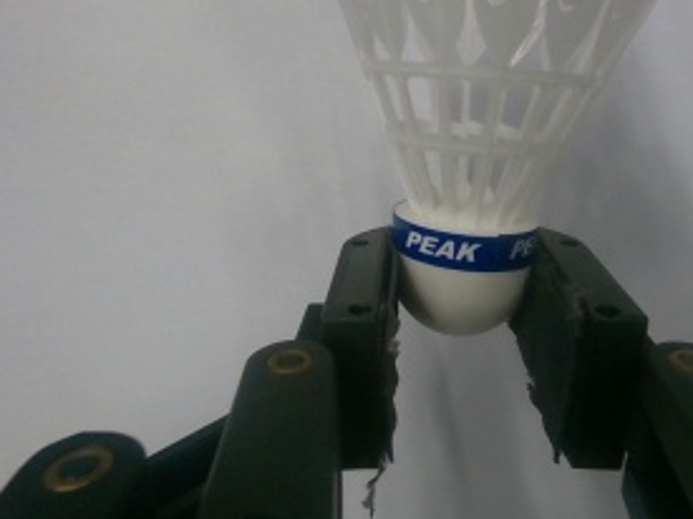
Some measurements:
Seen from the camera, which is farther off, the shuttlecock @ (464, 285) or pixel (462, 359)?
Pixel (462, 359).
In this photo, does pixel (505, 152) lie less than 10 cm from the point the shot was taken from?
Yes.
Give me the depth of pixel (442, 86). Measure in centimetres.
7.3 cm.
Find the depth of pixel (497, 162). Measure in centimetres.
7.9 cm.
